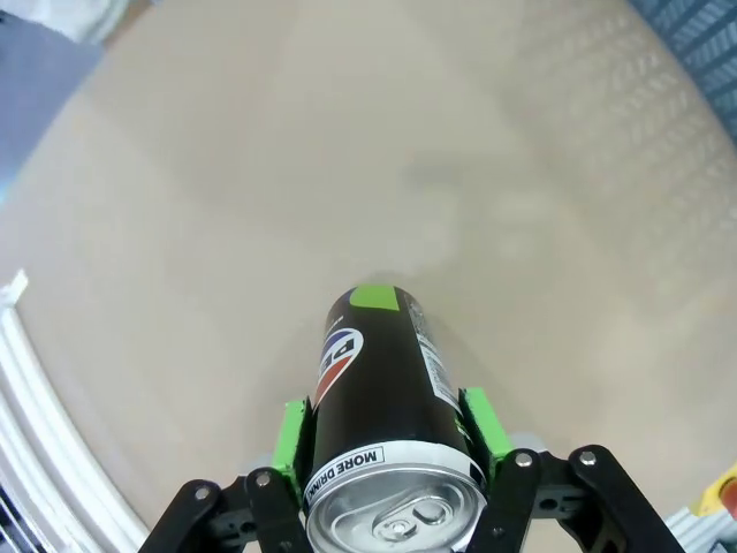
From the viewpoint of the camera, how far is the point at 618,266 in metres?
0.227

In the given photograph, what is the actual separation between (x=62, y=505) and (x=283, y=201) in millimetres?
420

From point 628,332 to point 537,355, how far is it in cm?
6.3

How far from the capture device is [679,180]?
21.2cm

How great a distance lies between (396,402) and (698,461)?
0.278 metres

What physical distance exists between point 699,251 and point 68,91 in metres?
0.520

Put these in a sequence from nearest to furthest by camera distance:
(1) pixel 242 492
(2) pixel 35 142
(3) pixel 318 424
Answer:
(1) pixel 242 492, (3) pixel 318 424, (2) pixel 35 142

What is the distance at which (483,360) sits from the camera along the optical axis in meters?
0.246

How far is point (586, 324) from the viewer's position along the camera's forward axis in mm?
234

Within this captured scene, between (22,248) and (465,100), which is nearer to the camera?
(465,100)

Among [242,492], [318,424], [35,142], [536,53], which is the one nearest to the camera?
[242,492]

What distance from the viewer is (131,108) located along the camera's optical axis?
0.262 meters

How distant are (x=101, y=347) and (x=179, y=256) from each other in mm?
114

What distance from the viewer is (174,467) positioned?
294mm

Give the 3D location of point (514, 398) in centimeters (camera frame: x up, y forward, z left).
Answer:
(-6.3, 24.6, -8.6)

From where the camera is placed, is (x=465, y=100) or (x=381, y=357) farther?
(x=465, y=100)

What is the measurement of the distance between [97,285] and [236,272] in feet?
0.441

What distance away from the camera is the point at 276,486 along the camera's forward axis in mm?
97

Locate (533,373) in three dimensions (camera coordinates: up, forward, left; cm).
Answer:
(-4.7, 24.3, -9.7)

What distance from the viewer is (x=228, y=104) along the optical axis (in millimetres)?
251

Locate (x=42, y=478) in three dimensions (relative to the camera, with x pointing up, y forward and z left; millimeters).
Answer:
(-205, 329, 380)

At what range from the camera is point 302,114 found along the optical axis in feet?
0.802

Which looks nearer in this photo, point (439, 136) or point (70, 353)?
point (439, 136)
